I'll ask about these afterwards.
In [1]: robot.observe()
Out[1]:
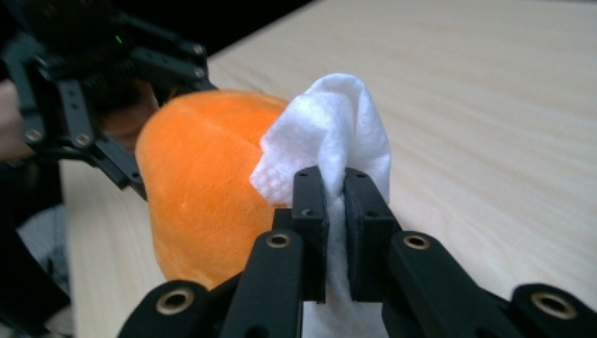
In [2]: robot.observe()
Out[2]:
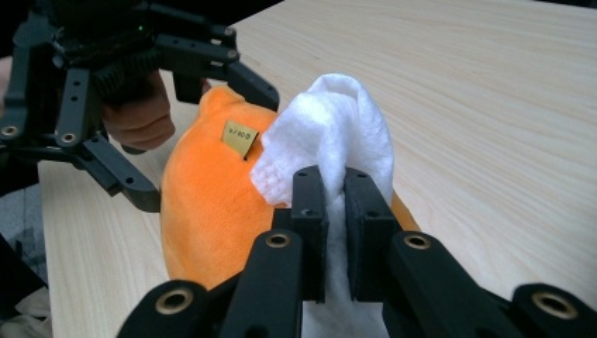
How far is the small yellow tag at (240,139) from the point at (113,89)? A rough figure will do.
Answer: My estimate is 4 inches.
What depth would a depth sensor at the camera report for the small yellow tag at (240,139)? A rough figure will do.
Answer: 5 inches or so.
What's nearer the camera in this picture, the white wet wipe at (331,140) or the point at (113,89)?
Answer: It's the white wet wipe at (331,140).
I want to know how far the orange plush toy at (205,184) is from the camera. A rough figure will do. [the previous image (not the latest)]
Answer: That's 4 inches.
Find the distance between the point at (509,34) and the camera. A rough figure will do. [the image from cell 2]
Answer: Looks like 14 inches.
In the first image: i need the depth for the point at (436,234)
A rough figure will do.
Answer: The depth is 8 inches.
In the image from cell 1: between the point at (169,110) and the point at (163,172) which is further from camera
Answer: It would be the point at (169,110).
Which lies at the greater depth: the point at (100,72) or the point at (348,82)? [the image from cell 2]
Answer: Probably the point at (100,72).
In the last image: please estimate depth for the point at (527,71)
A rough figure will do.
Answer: About 12 inches.
